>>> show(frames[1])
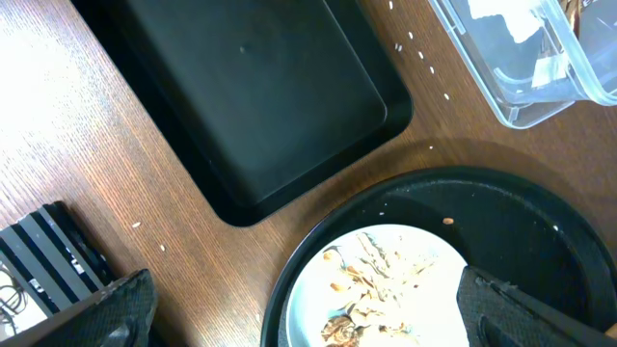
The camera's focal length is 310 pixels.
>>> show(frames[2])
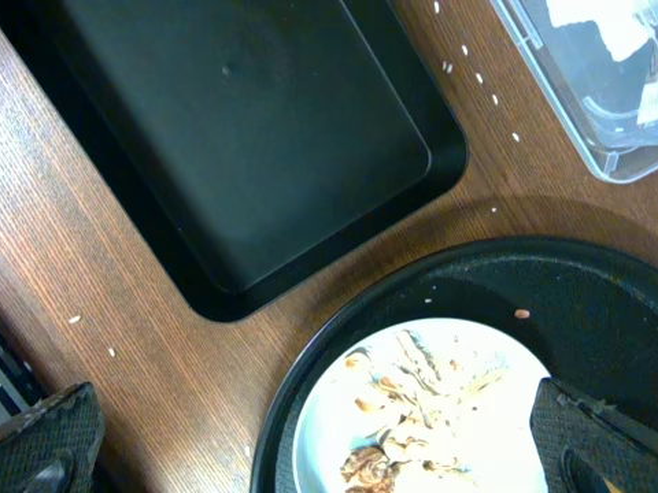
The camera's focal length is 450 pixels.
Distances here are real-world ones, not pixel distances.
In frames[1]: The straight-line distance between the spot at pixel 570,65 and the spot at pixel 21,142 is 44.1 centimetres.
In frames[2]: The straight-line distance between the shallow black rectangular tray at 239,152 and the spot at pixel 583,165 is 23.3 centimetres.
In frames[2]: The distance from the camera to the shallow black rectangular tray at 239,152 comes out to 28.7 centimetres.
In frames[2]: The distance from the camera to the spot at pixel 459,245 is 29.5 centimetres.
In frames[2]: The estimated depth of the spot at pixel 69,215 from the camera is 28.5 centimetres.
